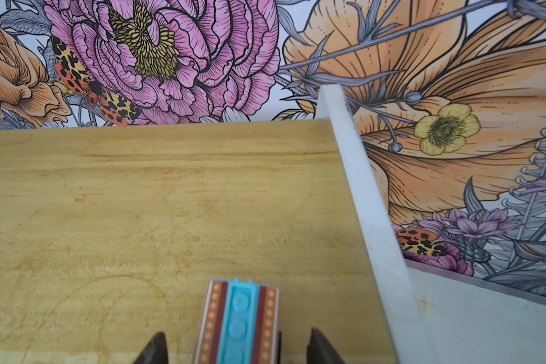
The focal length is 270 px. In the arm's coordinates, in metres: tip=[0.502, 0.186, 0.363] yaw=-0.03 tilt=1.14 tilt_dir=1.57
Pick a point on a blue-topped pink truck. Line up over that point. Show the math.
Blue-topped pink truck: at (236, 325)
Spot straight below the gripper: (234, 346)
Offset right in the picture ~ 0.002 m
Offset up in the picture ~ 0.002 m
Picture right, in the arm's axes = (cos(yaw), sin(yaw)) = (cos(-0.03), sin(-0.03)) = (1.000, -0.030)
Picture up, in the arm's axes = (-sin(yaw), cos(yaw)) = (0.030, 1.000)
Move = offset right * picture right + offset up * picture up = 0.002 * (1.000, -0.030) + 0.002 * (0.030, 1.000) = (0.002, 0.002) m
Target = tip + move = (0.502, 0.186) + (0.002, 0.002) = (0.504, 0.188) m
Length of the move = sqrt(0.002**2 + 0.002**2) = 0.003 m
Lined up to begin with (within 0.02 m)? 0.003 < 0.02, so yes
